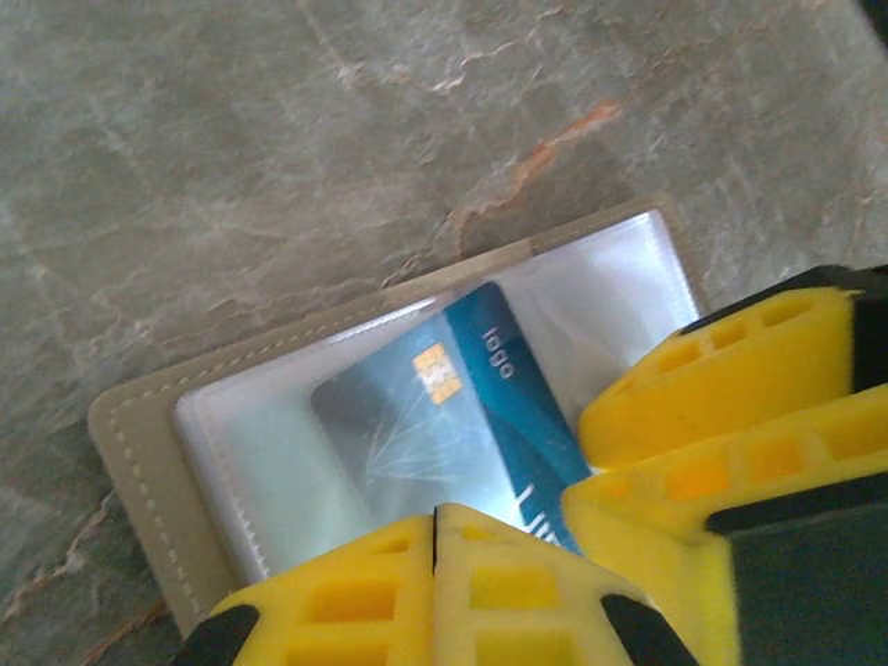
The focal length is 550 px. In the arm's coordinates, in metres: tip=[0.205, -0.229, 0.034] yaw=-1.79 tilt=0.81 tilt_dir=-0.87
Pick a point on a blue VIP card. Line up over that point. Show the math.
Blue VIP card: pixel (446, 416)
Spot straight below the gripper: (384, 517)
Gap right in the picture ≈ 0.011 m
Gap up in the picture ≈ 0.021 m
Picture right, in the arm's axes = (cos(yaw), sin(yaw)) = (cos(-1.79), sin(-1.79)) = (-0.217, -0.976)
Picture up, in the arm's axes = (-sin(yaw), cos(yaw)) = (0.976, -0.217)
Move = gap right * picture right + gap up * picture up = 0.011 * (-0.217, -0.976) + 0.021 * (0.976, -0.217) = (0.018, -0.015) m
Goal = tip + move = (0.205, -0.229) + (0.018, -0.015) = (0.223, -0.244) m
Length of the move = sqrt(0.018^2 + (-0.015)^2) = 0.023 m
Lined up to begin with (within 0.02 m)? 0.023 >= 0.02, so no
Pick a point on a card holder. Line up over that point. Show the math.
Card holder: pixel (602, 299)
Spot straight below the gripper: (384, 517)
Gap right in the picture ≈ 0.064 m
Gap up in the picture ≈ 0.053 m
Picture right, in the arm's axes = (cos(yaw), sin(yaw)) = (cos(-1.79), sin(-1.79)) = (-0.217, -0.976)
Picture up, in the arm's axes = (-sin(yaw), cos(yaw)) = (0.976, -0.217)
Move = gap right * picture right + gap up * picture up = 0.064 * (-0.217, -0.976) + 0.053 * (0.976, -0.217) = (0.038, -0.074) m
Goal = tip + move = (0.205, -0.229) + (0.038, -0.074) = (0.243, -0.303) m
Length of the move = sqrt(0.038^2 + (-0.074)^2) = 0.083 m
Lined up to begin with (within 0.02 m)? 0.083 >= 0.02, so no
